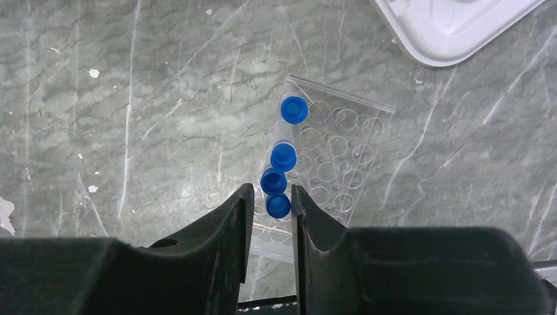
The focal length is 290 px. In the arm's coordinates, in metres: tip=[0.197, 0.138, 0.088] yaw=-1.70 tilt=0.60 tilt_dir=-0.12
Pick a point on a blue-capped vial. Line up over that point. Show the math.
Blue-capped vial: pixel (277, 203)
Going straight down, the gripper lands at: (272, 191)
Error right in the picture ≈ 0.002 m
Error up in the picture ≈ -0.004 m
Picture right, in the arm's axes = (cos(yaw), sin(yaw)) = (cos(-1.70), sin(-1.70)) = (-0.129, -0.992)
Picture up, in the arm's axes = (-sin(yaw), cos(yaw)) = (0.992, -0.129)
Move = error right × picture right + error up × picture up = 0.002 × (-0.129, -0.992) + (-0.004) × (0.992, -0.129) = (-0.004, -0.001) m
Goal = tip + move = (0.197, 0.138) + (-0.004, -0.001) = (0.193, 0.137) m
Length of the move = √((-0.004)² + (-0.001)²) = 0.004 m
Lined up to begin with (within 0.02 m)? 0.004 < 0.02, so yes
